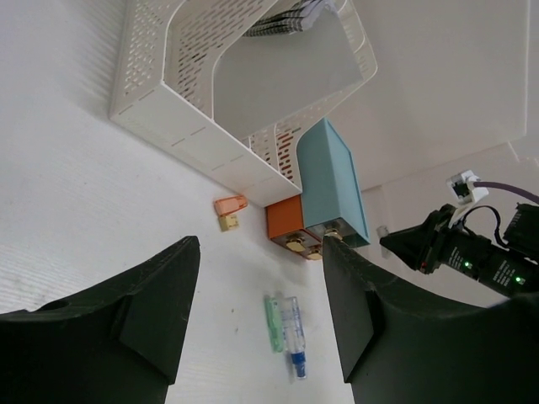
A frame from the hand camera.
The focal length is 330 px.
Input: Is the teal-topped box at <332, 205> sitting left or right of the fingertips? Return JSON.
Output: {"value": "right"}
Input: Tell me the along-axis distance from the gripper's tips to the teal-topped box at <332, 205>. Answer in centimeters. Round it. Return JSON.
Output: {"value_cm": 27}
